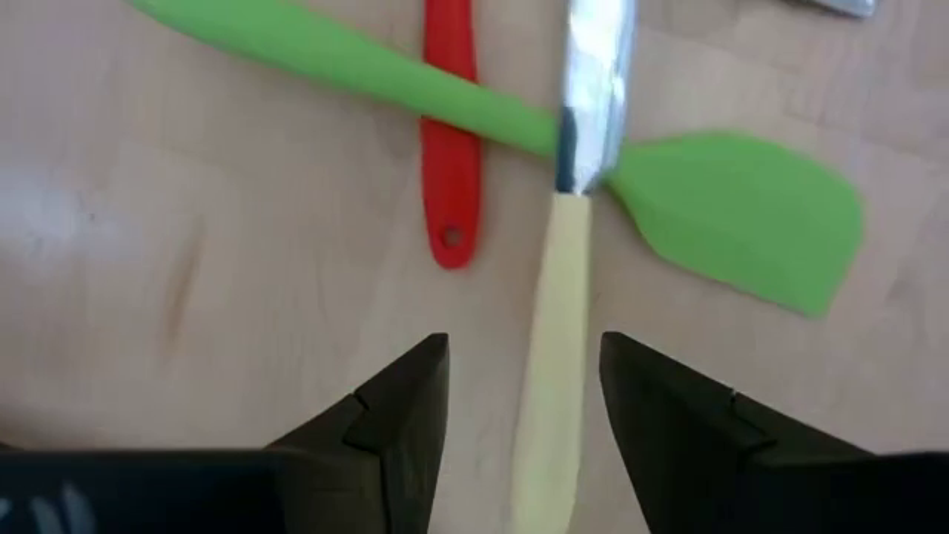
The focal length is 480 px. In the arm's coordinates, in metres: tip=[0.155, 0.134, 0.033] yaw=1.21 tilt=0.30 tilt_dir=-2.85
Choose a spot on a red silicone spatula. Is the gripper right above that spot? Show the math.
Red silicone spatula: pixel (450, 146)
Where the gripper would land: (537, 313)
Offset right in the image ≈ -0.024 m
Offset up in the image ≈ 0.051 m
Image right, in the arm's axes = (cos(yaw), sin(yaw)) = (cos(1.21), sin(1.21)) = (0.353, 0.936)
Image up, in the arm's axes = (-sin(yaw), cos(yaw)) = (-0.936, 0.353)
Move = offset right * image right + offset up * image up = -0.024 * (0.353, 0.936) + 0.051 * (-0.936, 0.353) = (-0.056, -0.004) m
Target = tip + move = (0.155, 0.134) + (-0.056, -0.004) = (0.099, 0.130) m
Length of the move = sqrt((-0.056)^2 + (-0.004)^2) = 0.056 m
Lined up (within 0.02 m)? 0.056 >= 0.02, so no
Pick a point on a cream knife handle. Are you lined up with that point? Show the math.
Cream knife handle: pixel (552, 393)
Where the gripper would land: (537, 313)
Offset right in the image ≈ 0.005 m
Offset up in the image ≈ -0.026 m
Image right, in the arm's axes = (cos(yaw), sin(yaw)) = (cos(1.21), sin(1.21)) = (0.353, 0.936)
Image up, in the arm's axes = (-sin(yaw), cos(yaw)) = (-0.936, 0.353)
Move = offset right * image right + offset up * image up = 0.005 * (0.353, 0.936) + (-0.026) * (-0.936, 0.353) = (0.026, -0.004) m
Target = tip + move = (0.155, 0.134) + (0.026, -0.004) = (0.181, 0.130) m
Length of the move = sqrt(0.026^2 + (-0.004)^2) = 0.026 m
Lined up (within 0.02 m)? 0.026 >= 0.02, so no
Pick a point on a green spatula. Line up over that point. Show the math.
Green spatula: pixel (749, 215)
Where the gripper would land: (537, 313)
Offset right in the image ≈ 0.061 m
Offset up in the image ≈ 0.031 m
Image right, in the arm's axes = (cos(yaw), sin(yaw)) = (cos(1.21), sin(1.21)) = (0.353, 0.936)
Image up, in the arm's axes = (-sin(yaw), cos(yaw)) = (-0.936, 0.353)
Move = offset right * image right + offset up * image up = 0.061 * (0.353, 0.936) + 0.031 * (-0.936, 0.353) = (-0.007, 0.068) m
Target = tip + move = (0.155, 0.134) + (-0.007, 0.068) = (0.148, 0.202) m
Length of the move = sqrt((-0.007)^2 + 0.068^2) = 0.068 m
Lined up before moving (within 0.02 m)? 0.068 >= 0.02, so no
